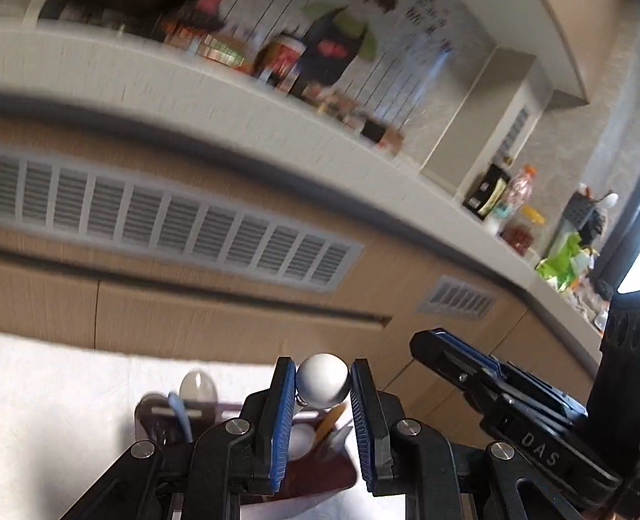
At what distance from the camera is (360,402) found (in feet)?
0.297

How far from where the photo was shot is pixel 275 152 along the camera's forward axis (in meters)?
0.255

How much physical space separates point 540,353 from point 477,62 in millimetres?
1013

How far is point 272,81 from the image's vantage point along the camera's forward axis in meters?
0.671

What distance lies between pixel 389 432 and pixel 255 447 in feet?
0.122

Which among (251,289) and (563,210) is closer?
(251,289)

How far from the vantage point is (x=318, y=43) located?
70.5 centimetres

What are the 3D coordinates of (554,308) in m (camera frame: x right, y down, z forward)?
(0.572, 0.107, 0.603)

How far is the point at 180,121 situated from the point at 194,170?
57mm

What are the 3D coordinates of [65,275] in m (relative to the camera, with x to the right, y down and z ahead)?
(-0.272, 0.010, 0.254)

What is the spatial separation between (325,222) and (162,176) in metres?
0.182

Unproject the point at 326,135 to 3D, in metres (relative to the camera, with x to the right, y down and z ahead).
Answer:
(0.006, -0.110, 0.263)

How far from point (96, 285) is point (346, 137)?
0.296 metres

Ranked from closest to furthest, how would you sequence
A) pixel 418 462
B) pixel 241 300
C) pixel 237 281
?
pixel 418 462
pixel 237 281
pixel 241 300

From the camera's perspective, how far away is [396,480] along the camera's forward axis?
2.45 inches

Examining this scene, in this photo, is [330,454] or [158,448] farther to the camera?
[330,454]

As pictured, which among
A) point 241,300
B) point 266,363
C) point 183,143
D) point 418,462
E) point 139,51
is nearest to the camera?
point 418,462

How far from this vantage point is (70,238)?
231 millimetres

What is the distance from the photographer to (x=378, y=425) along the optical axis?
7.7 cm

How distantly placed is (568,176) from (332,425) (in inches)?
43.18

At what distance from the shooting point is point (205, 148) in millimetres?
252

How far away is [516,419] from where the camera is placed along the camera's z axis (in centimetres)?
10.1
